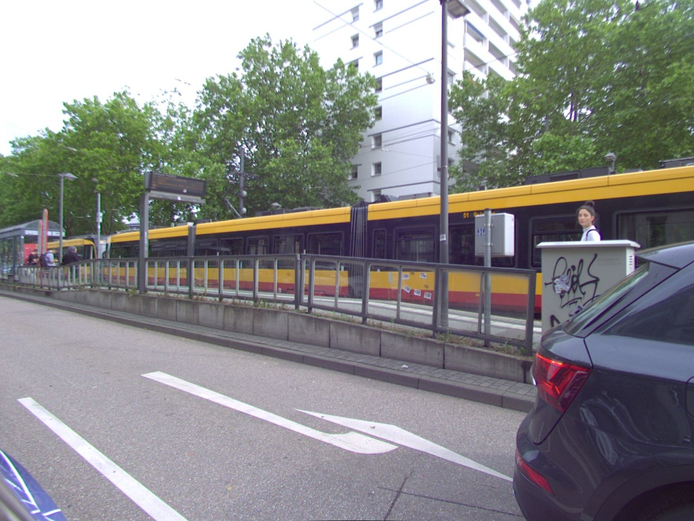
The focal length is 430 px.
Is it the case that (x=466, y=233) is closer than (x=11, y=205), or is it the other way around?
(x=466, y=233)

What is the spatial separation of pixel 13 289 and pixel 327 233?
1638cm

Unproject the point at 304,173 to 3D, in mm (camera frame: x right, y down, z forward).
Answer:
(-3904, -7899, 40440)

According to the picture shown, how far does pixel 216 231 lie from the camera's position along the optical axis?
791 inches

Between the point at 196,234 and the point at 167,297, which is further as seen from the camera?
the point at 196,234

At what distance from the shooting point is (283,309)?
7549 mm

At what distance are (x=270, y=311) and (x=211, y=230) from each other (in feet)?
45.8

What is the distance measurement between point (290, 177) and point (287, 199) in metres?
1.78

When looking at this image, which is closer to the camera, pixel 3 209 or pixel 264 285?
pixel 264 285

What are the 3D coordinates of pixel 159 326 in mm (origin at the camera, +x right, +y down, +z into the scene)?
(-4069, 1393, 9561)

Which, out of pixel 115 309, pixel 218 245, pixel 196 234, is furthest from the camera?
pixel 218 245

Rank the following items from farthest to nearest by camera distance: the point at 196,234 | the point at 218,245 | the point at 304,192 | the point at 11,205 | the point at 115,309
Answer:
the point at 11,205 > the point at 304,192 > the point at 218,245 > the point at 196,234 > the point at 115,309

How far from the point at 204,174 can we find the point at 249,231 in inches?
781

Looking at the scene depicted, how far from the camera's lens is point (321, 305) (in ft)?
26.3

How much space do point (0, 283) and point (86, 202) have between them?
24.0 meters

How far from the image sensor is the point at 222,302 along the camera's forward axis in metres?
8.85

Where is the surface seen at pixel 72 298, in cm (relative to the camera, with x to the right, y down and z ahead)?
(-936, 124, 1506)

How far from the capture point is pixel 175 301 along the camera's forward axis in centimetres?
1000

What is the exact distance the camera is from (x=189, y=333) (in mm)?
8645

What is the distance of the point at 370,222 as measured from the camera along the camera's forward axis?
13.8m

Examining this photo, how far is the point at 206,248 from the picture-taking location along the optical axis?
2379 centimetres

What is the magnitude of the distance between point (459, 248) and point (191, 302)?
8.76 meters

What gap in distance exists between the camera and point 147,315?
36.2ft
